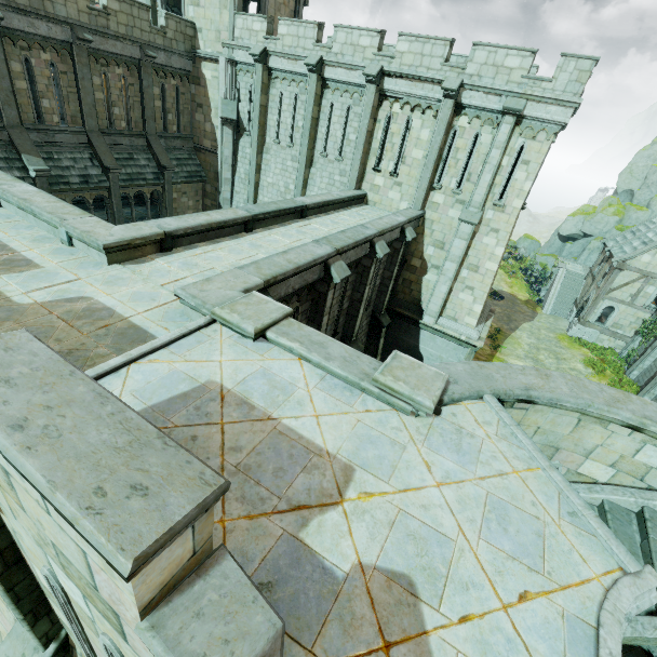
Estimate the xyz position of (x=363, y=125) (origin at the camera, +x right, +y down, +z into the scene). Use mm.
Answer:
(1692, -9714, 16352)

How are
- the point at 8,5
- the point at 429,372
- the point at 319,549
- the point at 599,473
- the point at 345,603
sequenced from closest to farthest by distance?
the point at 345,603
the point at 319,549
the point at 429,372
the point at 599,473
the point at 8,5

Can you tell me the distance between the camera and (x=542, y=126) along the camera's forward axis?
13.4 m

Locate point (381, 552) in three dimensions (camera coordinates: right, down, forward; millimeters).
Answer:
(531, 2214, 3453)

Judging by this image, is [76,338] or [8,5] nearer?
[76,338]

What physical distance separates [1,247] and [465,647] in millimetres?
10568

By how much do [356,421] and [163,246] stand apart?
694 cm

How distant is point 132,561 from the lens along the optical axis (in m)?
1.70

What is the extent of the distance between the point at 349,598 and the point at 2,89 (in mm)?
20934

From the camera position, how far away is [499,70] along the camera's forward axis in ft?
43.6

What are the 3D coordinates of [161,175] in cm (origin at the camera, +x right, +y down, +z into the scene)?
(-975, -895, 2021)

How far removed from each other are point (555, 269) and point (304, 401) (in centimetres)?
4221

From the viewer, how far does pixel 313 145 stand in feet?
60.9

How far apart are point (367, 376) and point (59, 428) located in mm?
3959

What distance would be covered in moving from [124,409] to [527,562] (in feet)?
13.6

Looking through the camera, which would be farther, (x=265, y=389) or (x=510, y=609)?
(x=265, y=389)

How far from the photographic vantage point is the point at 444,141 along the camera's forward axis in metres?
15.4

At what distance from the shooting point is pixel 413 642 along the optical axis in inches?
115

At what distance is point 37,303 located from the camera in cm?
630

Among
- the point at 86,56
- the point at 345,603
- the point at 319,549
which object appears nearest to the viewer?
the point at 345,603

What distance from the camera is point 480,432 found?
5.08 m

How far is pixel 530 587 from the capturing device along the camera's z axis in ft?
11.2

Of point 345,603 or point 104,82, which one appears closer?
point 345,603
